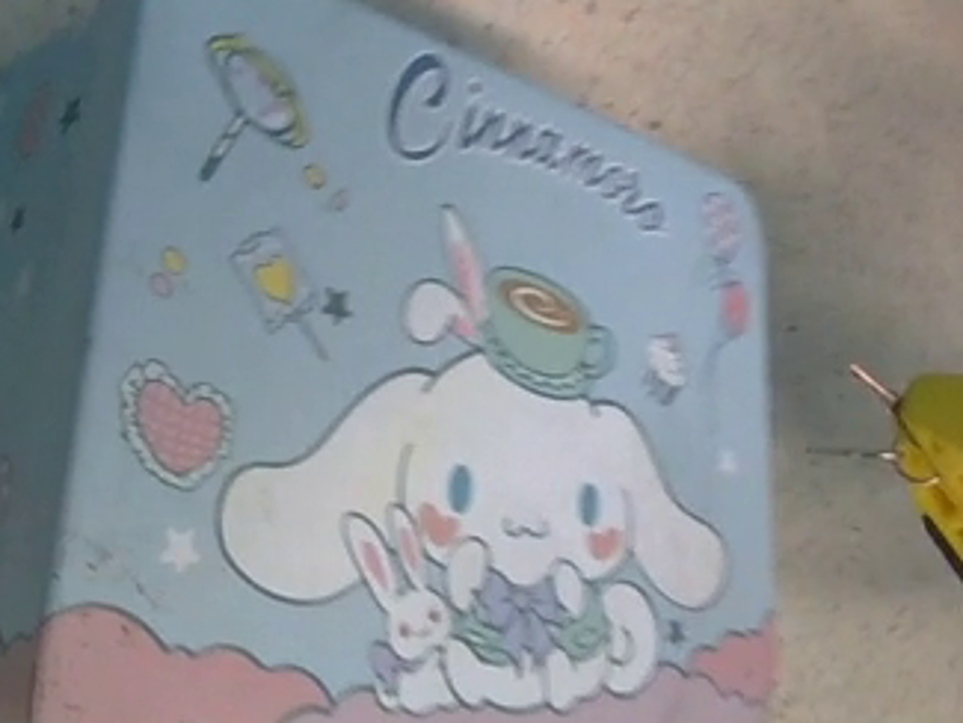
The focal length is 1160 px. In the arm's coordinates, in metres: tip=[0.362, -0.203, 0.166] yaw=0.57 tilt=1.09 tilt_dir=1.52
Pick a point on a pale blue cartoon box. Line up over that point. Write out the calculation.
Pale blue cartoon box: pixel (333, 451)
Spot straight below the gripper: (40, 601)
Gap right in the image ≈ 0.045 m
Gap up in the image ≈ 0.024 m
Image right, in the arm's axes = (cos(yaw), sin(yaw)) = (cos(0.57), sin(0.57)) = (0.842, 0.540)
Image up, in the arm's axes = (-sin(yaw), cos(yaw)) = (-0.540, 0.842)
Move = gap right × image right + gap up × image up = 0.045 × (0.842, 0.540) + 0.024 × (-0.540, 0.842) = (0.025, 0.045) m
New position = tip + move = (0.362, -0.203) + (0.025, 0.045) = (0.387, -0.158) m
Length of the move = √(0.025² + 0.045²) = 0.051 m
Lined up before the move (within 0.02 m)? 0.051 ≥ 0.02, so no
